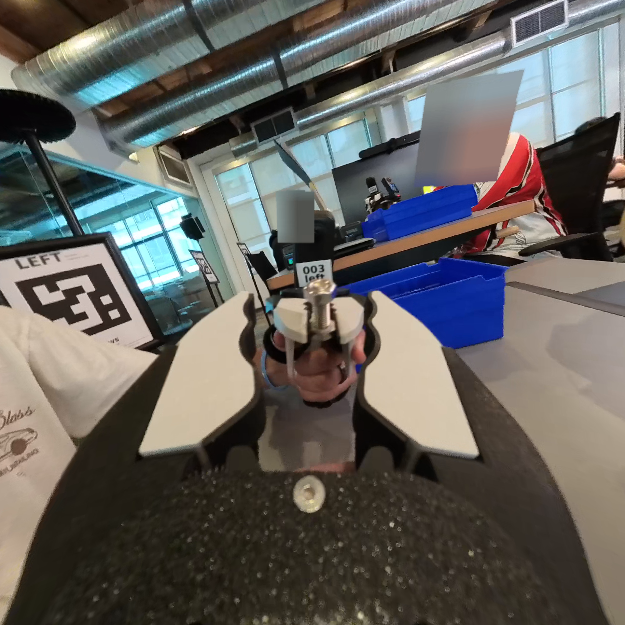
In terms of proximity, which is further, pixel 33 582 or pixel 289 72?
pixel 289 72

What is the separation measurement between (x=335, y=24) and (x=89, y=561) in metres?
3.775

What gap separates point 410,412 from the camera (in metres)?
0.069

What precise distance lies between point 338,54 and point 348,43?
143mm

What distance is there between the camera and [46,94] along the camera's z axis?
2.295 m

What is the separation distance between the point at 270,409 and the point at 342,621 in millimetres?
365

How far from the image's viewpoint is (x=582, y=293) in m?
0.434

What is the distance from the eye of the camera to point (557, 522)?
4.9cm

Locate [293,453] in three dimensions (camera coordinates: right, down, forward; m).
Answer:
(-0.021, 0.153, 0.285)

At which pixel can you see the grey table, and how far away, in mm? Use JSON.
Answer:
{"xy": [541, 371], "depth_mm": 290}

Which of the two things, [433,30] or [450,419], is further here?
[433,30]

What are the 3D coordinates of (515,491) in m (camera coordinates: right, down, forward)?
(0.042, 0.037, 0.054)

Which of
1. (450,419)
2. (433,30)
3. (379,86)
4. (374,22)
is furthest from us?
(379,86)

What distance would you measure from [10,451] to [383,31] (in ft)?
12.697

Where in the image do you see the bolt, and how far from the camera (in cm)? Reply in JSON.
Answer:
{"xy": [321, 314], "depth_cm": 15.9}

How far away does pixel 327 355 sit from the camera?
0.239 m

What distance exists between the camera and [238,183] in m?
4.806

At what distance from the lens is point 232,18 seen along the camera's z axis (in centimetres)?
208.1

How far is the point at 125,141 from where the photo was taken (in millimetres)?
3070

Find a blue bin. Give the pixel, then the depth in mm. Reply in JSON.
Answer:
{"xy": [439, 304], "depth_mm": 357}
